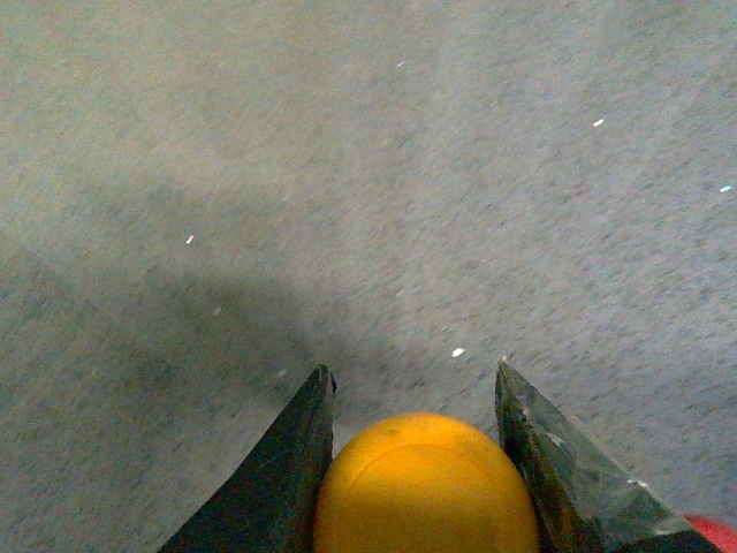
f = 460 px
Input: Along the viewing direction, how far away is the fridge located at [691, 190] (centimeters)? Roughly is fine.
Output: fridge not visible
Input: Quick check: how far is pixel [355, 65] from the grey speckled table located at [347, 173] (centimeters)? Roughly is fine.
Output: 12 cm
